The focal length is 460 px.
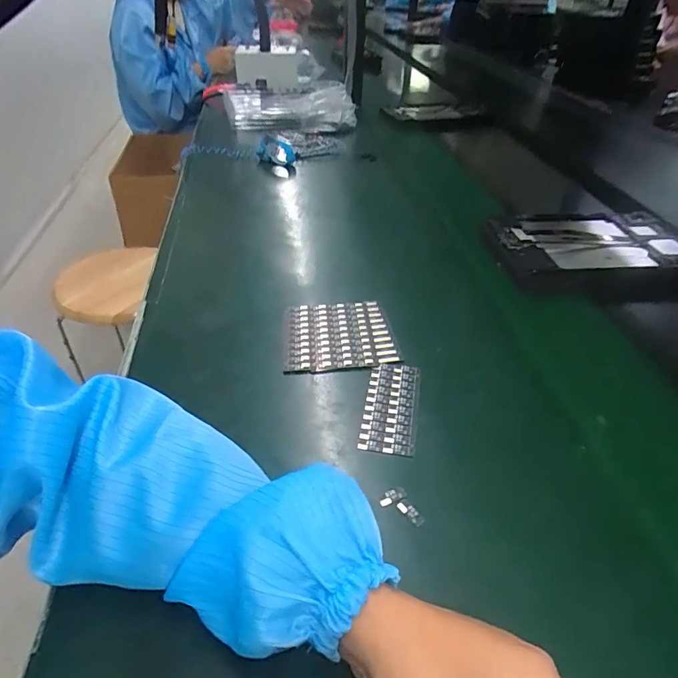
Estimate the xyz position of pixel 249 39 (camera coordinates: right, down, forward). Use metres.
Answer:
(-0.300, -1.009, 1.550)

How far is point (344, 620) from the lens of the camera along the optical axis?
0.198 meters

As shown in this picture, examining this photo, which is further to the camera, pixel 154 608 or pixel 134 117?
pixel 134 117

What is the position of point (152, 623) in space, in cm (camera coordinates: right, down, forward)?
(-10.6, 16.2, 26.2)

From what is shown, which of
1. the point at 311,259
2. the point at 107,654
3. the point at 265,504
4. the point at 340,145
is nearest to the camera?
the point at 265,504

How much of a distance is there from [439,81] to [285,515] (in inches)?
63.74

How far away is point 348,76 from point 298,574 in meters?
1.057

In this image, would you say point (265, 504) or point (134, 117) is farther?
point (134, 117)

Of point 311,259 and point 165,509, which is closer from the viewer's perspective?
point 165,509

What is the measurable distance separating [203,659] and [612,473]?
30.9cm

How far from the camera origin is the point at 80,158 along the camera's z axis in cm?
134.0

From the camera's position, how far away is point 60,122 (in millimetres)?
1277

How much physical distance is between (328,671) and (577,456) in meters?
0.242

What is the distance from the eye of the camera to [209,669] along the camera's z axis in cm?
25.2

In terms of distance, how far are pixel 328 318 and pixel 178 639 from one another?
0.301 m

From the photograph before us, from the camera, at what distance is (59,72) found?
124.1 cm

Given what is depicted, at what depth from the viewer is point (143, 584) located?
9.80 inches

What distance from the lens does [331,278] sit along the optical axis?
1.260 m

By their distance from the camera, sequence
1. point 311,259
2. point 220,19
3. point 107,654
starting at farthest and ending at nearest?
point 220,19, point 311,259, point 107,654

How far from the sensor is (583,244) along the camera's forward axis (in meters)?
0.595

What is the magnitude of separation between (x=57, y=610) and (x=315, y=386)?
0.789ft

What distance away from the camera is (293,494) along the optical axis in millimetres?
231

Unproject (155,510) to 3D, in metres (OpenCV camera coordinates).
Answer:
(-0.097, 0.090, 0.242)
